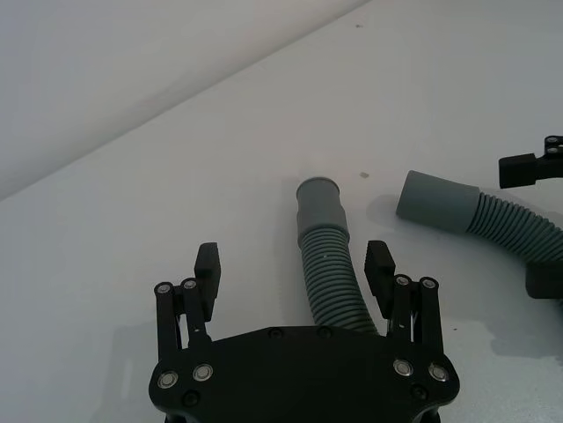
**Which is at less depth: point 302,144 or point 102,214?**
point 102,214

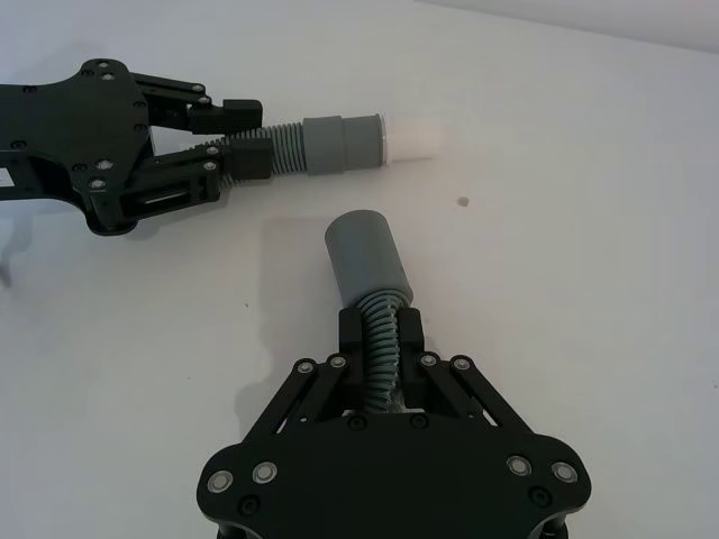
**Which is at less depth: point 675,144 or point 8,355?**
point 8,355

